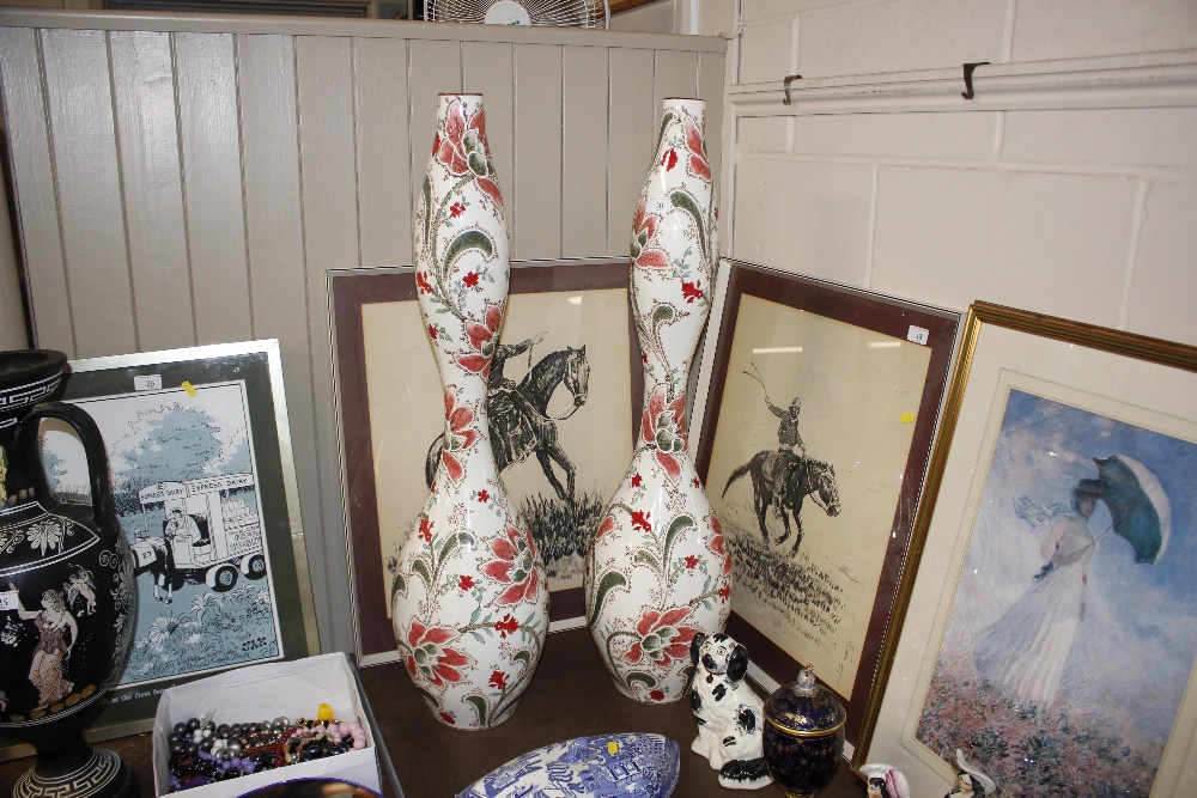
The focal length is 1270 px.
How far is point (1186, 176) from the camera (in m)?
1.253
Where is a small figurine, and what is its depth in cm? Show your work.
Position in the image: (727, 712)
Edge pixels: (710, 635), (743, 789)
Size in the image = √((743 - 710)² + (789 - 635)²) = 157 px
Real size ≈ 19.0 cm
Distance = focal length · real size / size in the image = 1270 · 19.0 / 157 = 153.7 cm
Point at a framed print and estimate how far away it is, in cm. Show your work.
Position in the image: (818, 465)
Edge pixels: (821, 282), (850, 742)
Size in the image = √((850 - 821)² + (742 - 282)²) = 461 px
Real size ≈ 59.8 cm
Distance = focal length · real size / size in the image = 1270 · 59.8 / 461 = 164.7 cm
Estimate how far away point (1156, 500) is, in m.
1.276
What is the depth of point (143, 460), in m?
1.650
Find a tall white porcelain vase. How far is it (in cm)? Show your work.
Position in the image: (468, 497)
Edge pixels: (459, 95), (473, 726)
Size in the image = √((473 - 459)² + (726 - 95)²) = 631 px
Real size ≈ 78.1 cm
Distance = focal length · real size / size in the image = 1270 · 78.1 / 631 = 157.2 cm
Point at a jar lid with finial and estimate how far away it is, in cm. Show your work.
Position in the image: (804, 708)
Edge pixels: (765, 702), (846, 713)
Size in the image = √((846 - 765)² + (713 - 702)²) = 82 px
Real size ≈ 9.1 cm
Distance = focal length · real size / size in the image = 1270 · 9.1 / 82 = 140.9 cm
